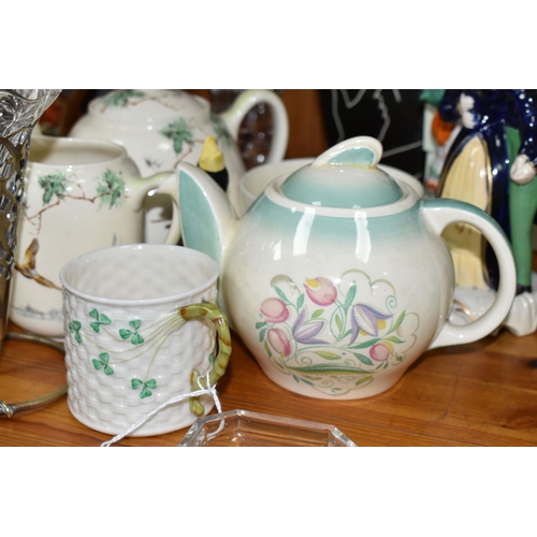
What is the length of the teapot lid @ x=147, y=104 at its widest or tallest, whichever is longer?
Answer:
about 81 mm
What distance is the clear glass dish @ x=261, y=432 from the camera at?
Answer:
about 698 mm
what's the real distance the clear glass dish @ x=261, y=432 to the teapot lid @ x=147, y=104
Answer:
about 257 mm
